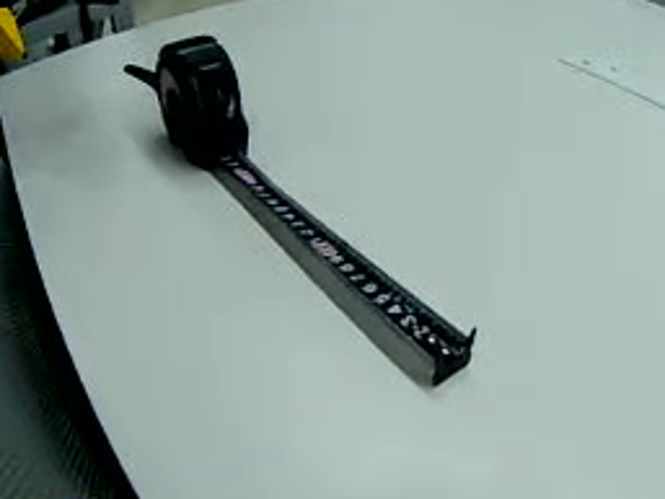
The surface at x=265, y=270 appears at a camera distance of 12.2in.
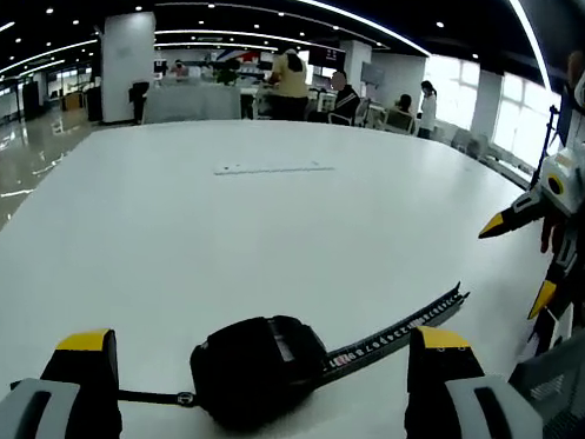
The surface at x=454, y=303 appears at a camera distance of 10.0in.
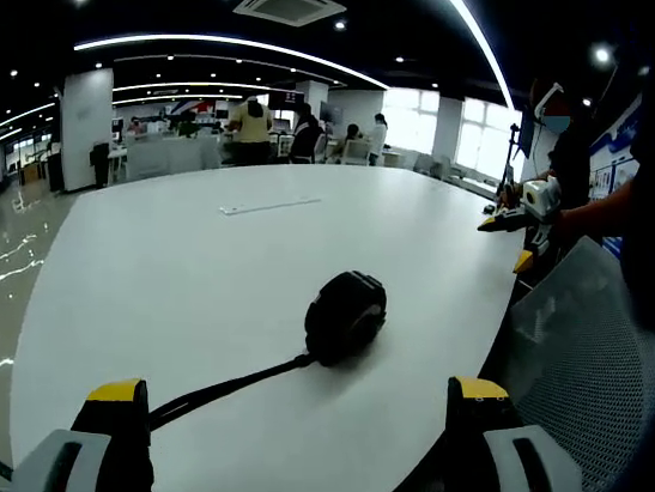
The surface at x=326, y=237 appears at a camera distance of 20.0in.
